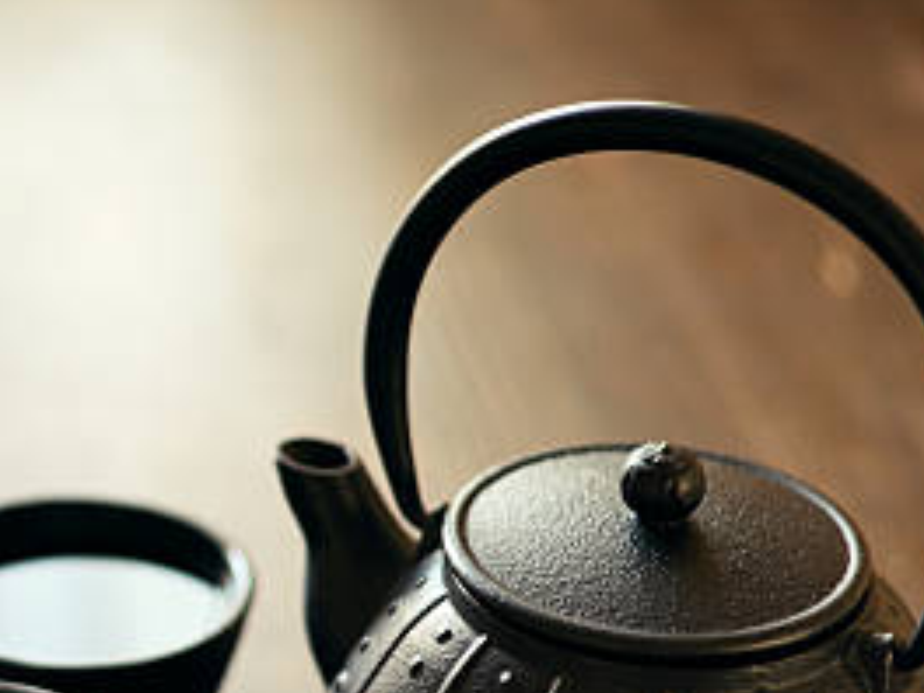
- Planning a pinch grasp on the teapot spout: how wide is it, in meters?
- 0.022 metres
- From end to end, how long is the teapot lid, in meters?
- 0.082 metres
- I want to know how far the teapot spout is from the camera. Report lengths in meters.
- 0.770 metres
